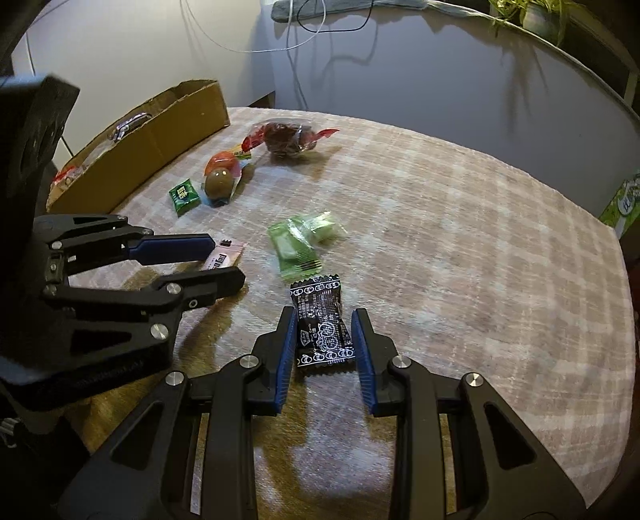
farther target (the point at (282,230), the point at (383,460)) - the point at (282,230)
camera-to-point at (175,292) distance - 95 mm
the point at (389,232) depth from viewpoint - 160 mm
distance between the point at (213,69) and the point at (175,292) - 639 mm
